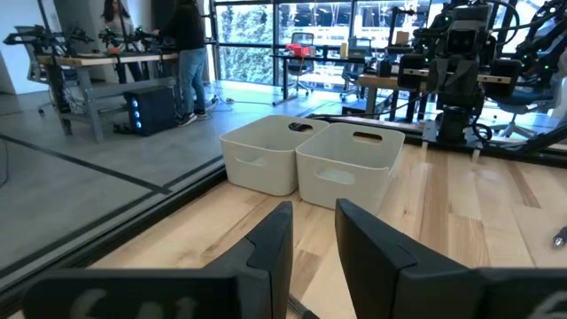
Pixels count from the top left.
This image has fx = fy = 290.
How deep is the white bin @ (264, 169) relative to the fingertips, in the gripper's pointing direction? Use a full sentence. Along where the gripper points, the separation between its tips and the white bin @ (264, 169) is 0.321 m.
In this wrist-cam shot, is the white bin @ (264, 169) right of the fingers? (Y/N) N
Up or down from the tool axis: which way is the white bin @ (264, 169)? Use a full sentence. For pointing at the white bin @ (264, 169), the required vertical shift in the gripper's own frame is down.
